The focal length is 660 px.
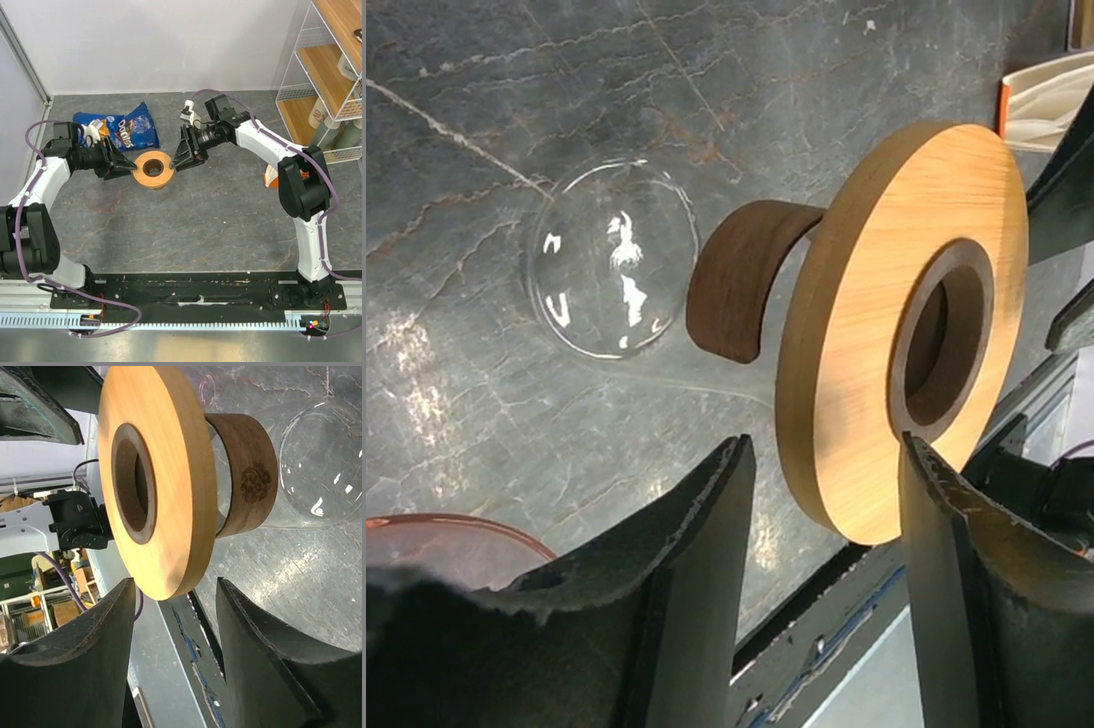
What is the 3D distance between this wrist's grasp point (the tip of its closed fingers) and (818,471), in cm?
0.6

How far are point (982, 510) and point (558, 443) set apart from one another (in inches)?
8.38

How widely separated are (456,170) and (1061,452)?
0.948 metres

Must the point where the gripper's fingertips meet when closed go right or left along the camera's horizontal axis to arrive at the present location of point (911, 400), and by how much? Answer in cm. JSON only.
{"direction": "right", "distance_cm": 3.0}

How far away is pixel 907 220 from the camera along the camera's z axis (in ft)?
0.484

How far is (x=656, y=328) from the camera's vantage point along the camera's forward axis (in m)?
0.298

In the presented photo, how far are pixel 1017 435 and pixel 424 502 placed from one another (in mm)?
654

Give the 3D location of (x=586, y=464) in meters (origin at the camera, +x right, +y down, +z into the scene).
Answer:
(-0.059, 0.043, 0.292)

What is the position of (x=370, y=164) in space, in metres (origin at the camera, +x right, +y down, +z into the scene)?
(-0.102, -0.057, 0.205)

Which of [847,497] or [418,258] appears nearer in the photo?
[847,497]

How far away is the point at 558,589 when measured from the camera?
71 mm

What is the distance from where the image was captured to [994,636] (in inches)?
2.35

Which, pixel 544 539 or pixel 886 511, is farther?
pixel 544 539

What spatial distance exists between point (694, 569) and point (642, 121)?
219mm

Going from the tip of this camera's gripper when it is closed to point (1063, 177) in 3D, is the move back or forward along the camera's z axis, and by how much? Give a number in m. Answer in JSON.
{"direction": "forward", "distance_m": 0.066}

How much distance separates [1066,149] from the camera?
0.213 metres

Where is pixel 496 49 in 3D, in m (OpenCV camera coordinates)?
(-0.072, -0.100, 0.219)

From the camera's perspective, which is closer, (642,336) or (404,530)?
(404,530)

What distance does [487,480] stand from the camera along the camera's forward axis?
0.261 metres

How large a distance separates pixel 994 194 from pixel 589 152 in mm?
149

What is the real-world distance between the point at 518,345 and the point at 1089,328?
0.202 meters

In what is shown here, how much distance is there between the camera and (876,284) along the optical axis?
14.6 cm

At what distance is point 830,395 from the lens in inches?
5.69

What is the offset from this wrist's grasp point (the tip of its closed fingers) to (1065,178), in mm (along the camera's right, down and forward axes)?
(96, -84, 67)

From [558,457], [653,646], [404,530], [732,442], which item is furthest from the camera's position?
[558,457]

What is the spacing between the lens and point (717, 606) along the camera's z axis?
0.327ft

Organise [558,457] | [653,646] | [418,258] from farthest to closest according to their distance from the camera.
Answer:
[558,457], [418,258], [653,646]
